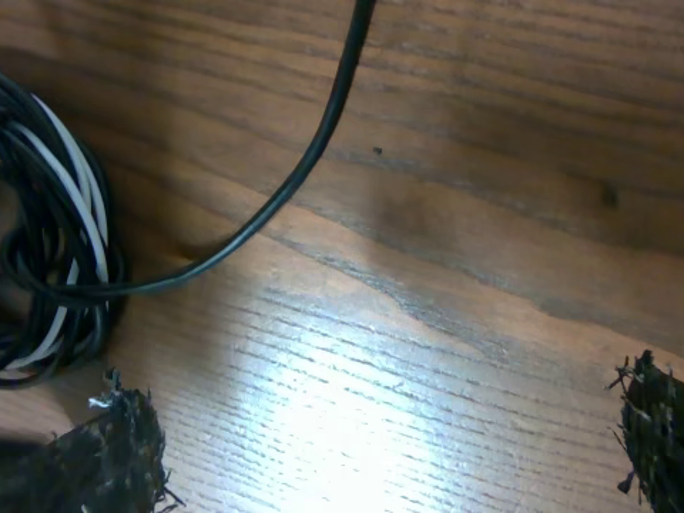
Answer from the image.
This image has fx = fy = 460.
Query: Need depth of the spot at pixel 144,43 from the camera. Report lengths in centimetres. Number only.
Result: 17.6
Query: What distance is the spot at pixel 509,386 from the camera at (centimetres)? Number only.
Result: 14.7
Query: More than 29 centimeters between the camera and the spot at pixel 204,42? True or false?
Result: false
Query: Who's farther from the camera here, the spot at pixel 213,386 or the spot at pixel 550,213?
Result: spot at pixel 213,386
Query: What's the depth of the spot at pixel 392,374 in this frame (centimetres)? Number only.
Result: 15.9
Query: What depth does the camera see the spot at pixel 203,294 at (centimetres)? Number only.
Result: 17.9
